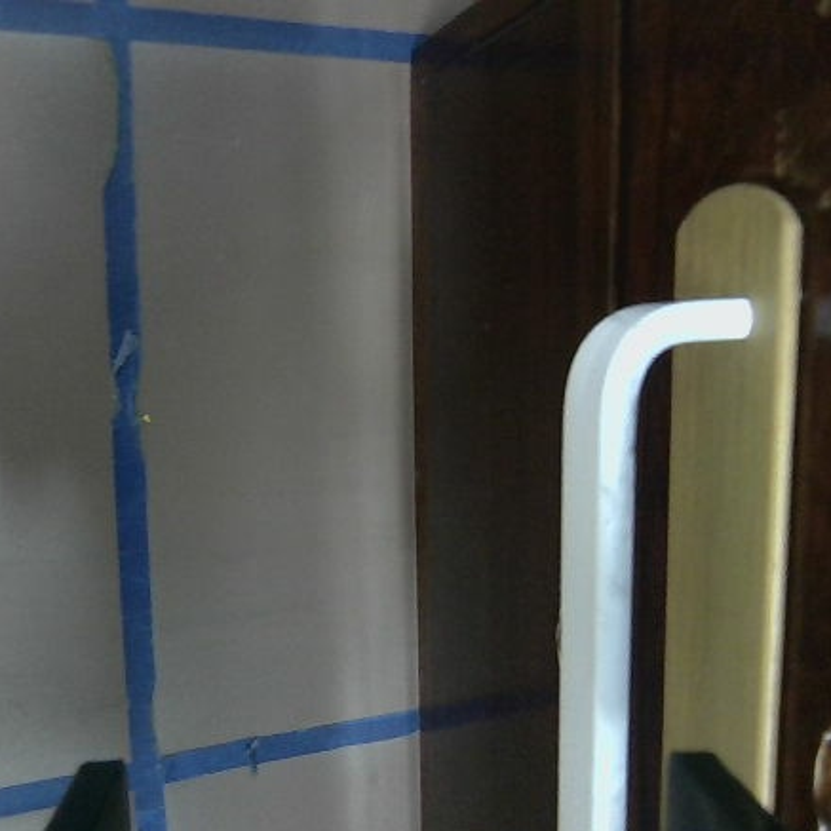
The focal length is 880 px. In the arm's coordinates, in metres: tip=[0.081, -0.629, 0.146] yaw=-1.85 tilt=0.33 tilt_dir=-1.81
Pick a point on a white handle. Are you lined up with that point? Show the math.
White handle: pixel (628, 341)
Spot straight below the gripper: (220, 586)
Gap right in the image ≈ 0.044 m
Gap up in the image ≈ 0.078 m
Image right, in the arm's axes = (cos(yaw), sin(yaw)) = (cos(-1.85), sin(-1.85)) = (-0.276, -0.961)
Image up, in the arm's axes = (-sin(yaw), cos(yaw)) = (0.961, -0.276)
Move = gap right × image right + gap up × image up = 0.044 × (-0.276, -0.961) + 0.078 × (0.961, -0.276) = (0.063, -0.064) m
New position = tip + move = (0.081, -0.629) + (0.063, -0.064) = (0.144, -0.693) m
Length of the move = √(0.063² + (-0.064)²) = 0.090 m
Lined up (within 0.02 m)? 0.090 ≥ 0.02, so no
